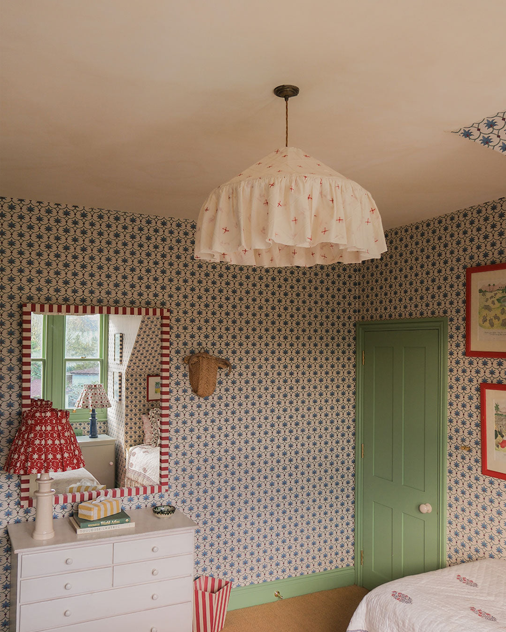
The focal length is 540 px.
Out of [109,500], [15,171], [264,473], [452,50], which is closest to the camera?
[452,50]

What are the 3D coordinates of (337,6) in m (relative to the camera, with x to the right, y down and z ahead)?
(0.22, -0.81, 1.40)

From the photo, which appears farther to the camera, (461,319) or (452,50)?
(461,319)

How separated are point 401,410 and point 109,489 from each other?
2069 millimetres

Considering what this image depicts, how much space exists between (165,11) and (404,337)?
293 cm

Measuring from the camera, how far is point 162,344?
3.57m

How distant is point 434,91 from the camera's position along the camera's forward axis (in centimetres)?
184

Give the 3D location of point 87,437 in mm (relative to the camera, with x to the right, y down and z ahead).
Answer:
(-1027, 752, 3330)

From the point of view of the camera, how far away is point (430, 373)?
3622 mm

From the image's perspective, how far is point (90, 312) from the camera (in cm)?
337

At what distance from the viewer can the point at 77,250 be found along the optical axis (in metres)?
3.39

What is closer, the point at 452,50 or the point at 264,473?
the point at 452,50

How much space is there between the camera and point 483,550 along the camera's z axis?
10.5ft

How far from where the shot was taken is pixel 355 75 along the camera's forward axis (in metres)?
1.74

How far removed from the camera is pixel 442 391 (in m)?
3.51

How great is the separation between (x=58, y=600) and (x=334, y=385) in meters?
2.39

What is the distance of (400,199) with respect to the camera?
3.19 meters

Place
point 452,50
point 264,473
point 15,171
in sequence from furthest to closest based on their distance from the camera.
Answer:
point 264,473
point 15,171
point 452,50

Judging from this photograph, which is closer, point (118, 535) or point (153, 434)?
point (118, 535)

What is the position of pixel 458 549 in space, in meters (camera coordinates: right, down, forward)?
(1.28, 1.46, 3.35)

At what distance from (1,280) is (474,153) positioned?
264 cm

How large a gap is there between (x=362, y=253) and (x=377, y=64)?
23.2 inches

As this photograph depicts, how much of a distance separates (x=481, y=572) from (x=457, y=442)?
76 centimetres
